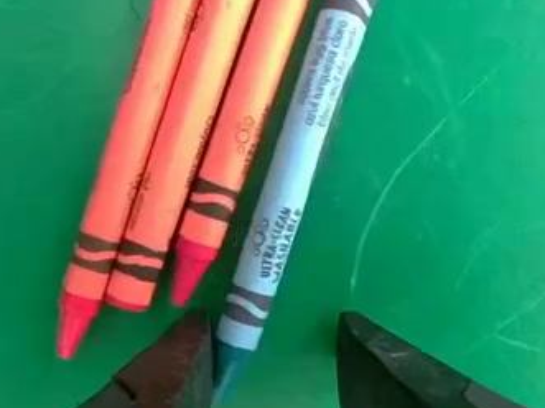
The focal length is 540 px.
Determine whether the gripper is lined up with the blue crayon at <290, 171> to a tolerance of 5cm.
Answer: Yes
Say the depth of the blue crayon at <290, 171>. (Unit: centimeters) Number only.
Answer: 9.8
